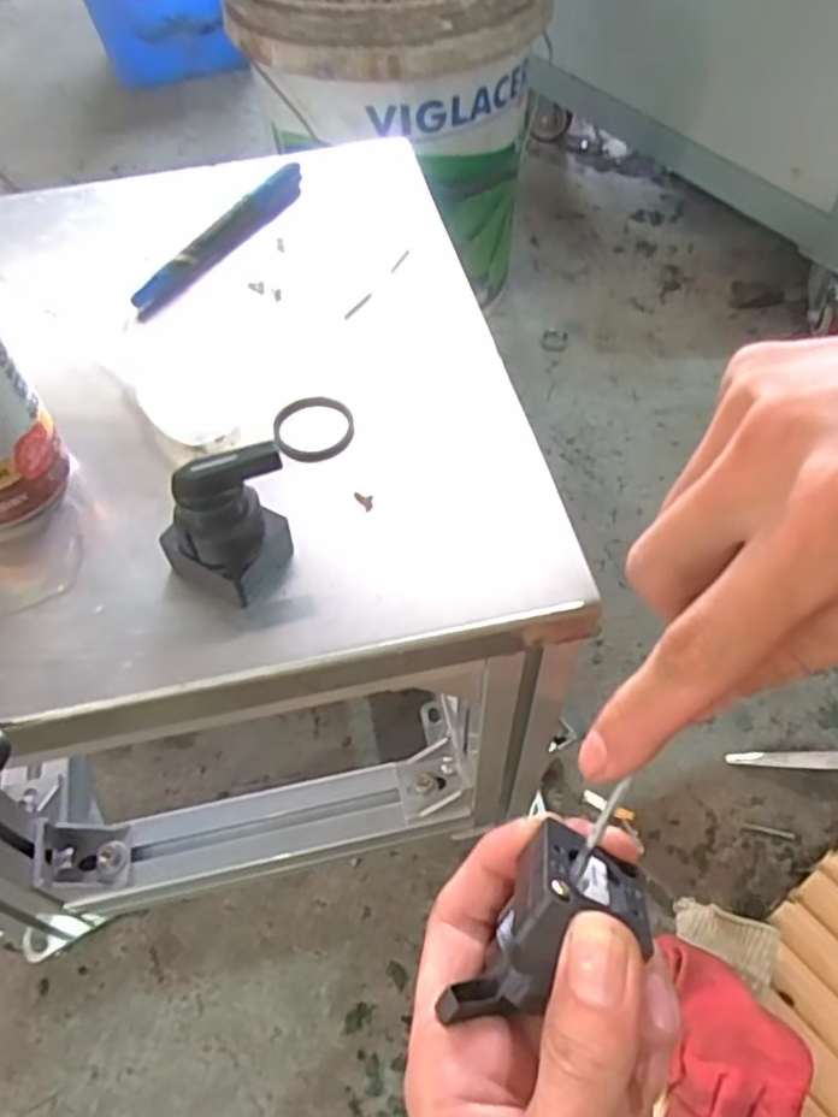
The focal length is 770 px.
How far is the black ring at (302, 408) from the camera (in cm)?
32.7
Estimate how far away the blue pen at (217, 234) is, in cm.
40.4
